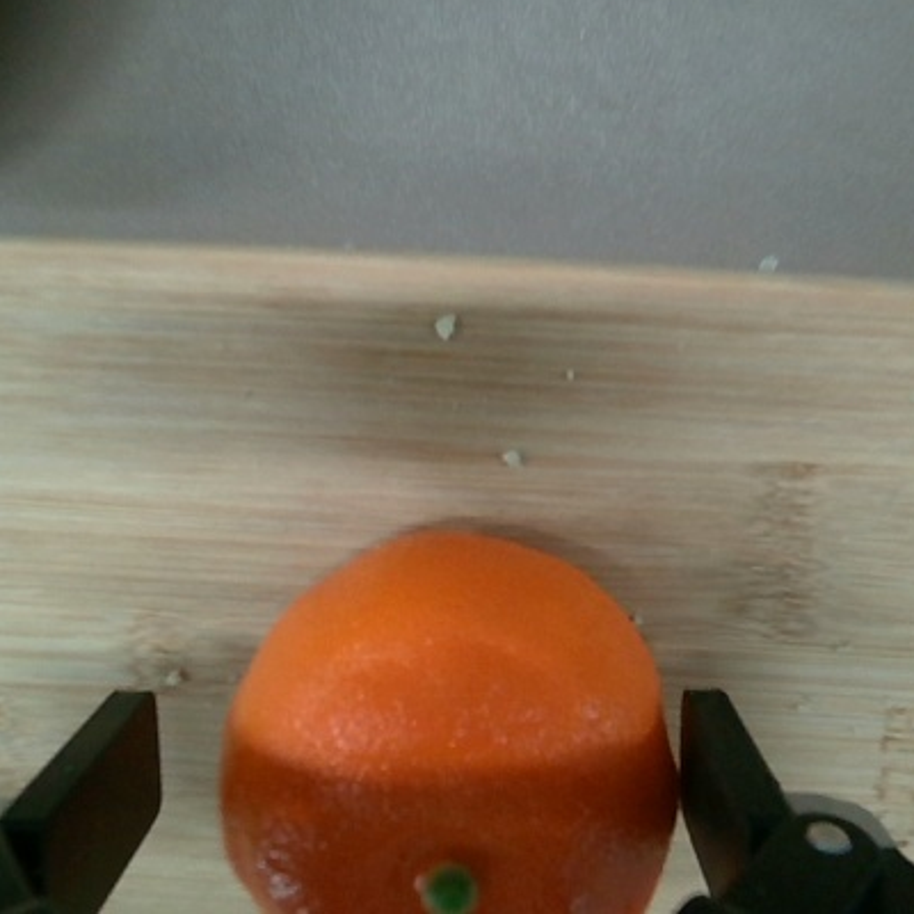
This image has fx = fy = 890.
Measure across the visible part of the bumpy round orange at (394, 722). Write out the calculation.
Real size ≈ 6.7 cm
Endpoints: (227, 722), (663, 722)
Apparent size = 663 − 227 = 436 px
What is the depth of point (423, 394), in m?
0.170
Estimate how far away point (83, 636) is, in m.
0.179
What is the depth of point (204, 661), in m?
0.180
